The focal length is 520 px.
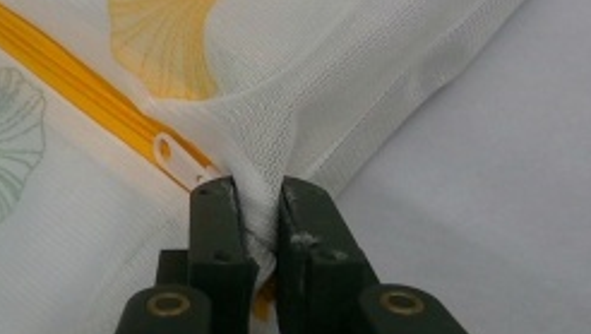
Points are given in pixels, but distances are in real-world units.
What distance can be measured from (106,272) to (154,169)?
1.12 inches

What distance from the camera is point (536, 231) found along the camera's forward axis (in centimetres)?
12.8

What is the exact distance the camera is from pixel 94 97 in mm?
144

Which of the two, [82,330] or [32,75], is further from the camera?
[32,75]

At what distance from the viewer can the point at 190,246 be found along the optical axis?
79 millimetres

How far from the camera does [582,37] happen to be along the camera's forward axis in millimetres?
146

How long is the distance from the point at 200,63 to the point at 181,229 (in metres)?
0.043

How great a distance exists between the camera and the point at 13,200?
135 millimetres

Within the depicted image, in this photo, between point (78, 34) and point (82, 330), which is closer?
point (82, 330)

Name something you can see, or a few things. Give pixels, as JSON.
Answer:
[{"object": "white mesh ginkgo-print bag", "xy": [258, 63]}]

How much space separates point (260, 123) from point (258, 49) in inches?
1.16

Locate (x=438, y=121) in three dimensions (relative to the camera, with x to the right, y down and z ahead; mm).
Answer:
(33, -10, 129)

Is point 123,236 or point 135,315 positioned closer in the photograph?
point 135,315

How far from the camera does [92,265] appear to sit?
120mm

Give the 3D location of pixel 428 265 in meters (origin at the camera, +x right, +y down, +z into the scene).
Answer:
(0.031, 0.024, 0.127)

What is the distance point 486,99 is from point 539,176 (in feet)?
0.073

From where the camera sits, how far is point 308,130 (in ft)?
0.383

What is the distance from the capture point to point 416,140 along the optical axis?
126 millimetres
